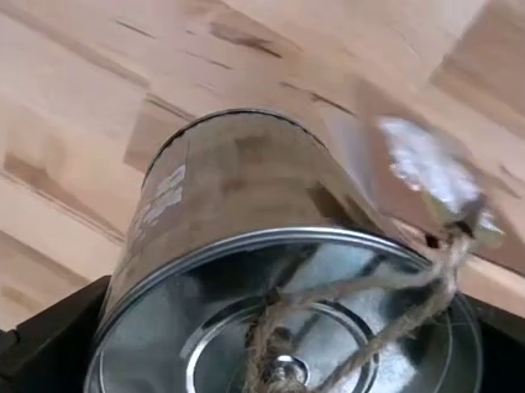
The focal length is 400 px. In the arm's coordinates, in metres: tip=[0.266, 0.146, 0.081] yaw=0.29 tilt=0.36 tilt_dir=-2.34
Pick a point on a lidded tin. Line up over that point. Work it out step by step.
Lidded tin: at (287, 334)
Where the gripper would land: (270, 291)
Gap right in the picture ≈ 0.010 m
Gap up in the picture ≈ 0.016 m (as if seen from straight overhead; perspective puts the point's pixel below the landing spot)
Picture right, in the arm's axes = (cos(yaw), sin(yaw)) = (cos(0.29), sin(0.29)) = (0.958, 0.286)
Picture up, in the arm's axes = (-sin(yaw), cos(yaw)) = (-0.286, 0.958)
Move = gap right × picture right + gap up × picture up = 0.010 × (0.958, 0.286) + 0.016 × (-0.286, 0.958) = (0.005, 0.018) m
New position = tip + move = (0.266, 0.146) + (0.005, 0.018) = (0.271, 0.164) m
Length of the move = √(0.005² + 0.018²) = 0.019 m
Already lined up (within 0.02 m)? 0.019 < 0.02, so yes
